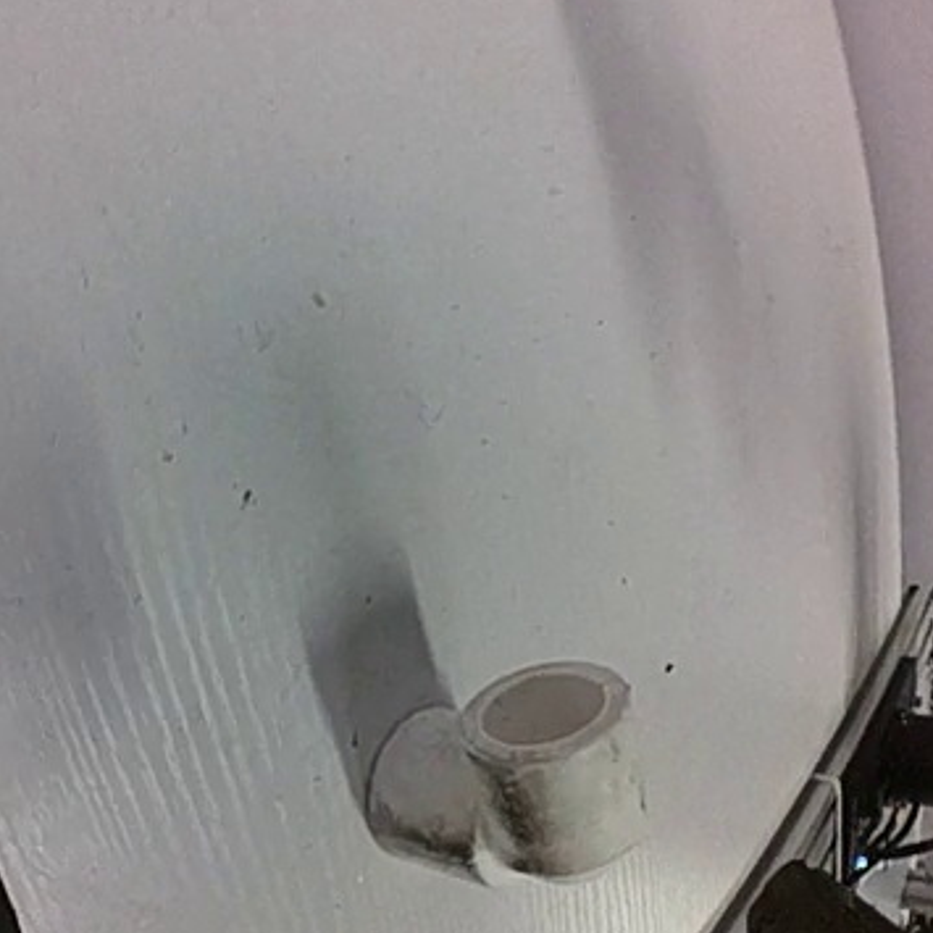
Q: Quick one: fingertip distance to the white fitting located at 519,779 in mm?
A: 66 mm
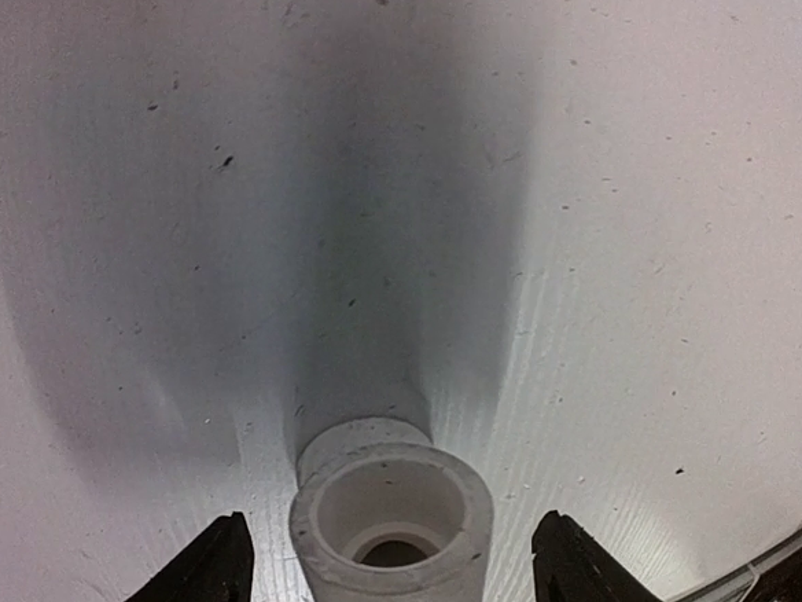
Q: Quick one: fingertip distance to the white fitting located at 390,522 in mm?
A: 15 mm
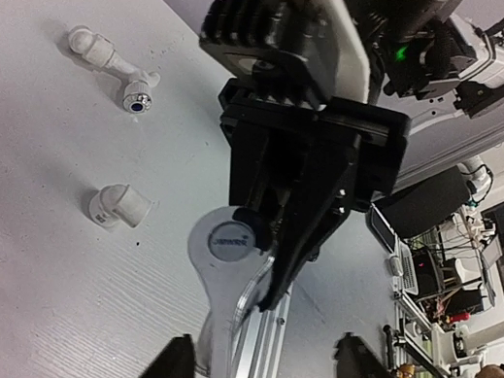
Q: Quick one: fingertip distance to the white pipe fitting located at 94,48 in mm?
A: 404 mm
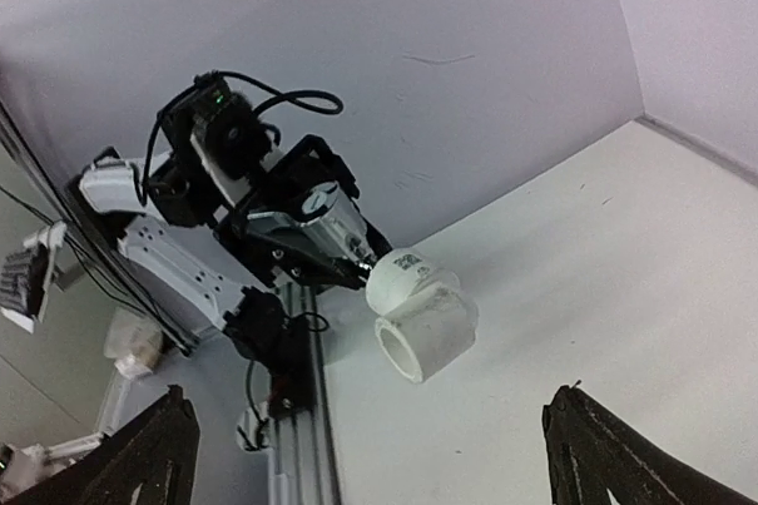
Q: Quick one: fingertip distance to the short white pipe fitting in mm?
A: 78 mm
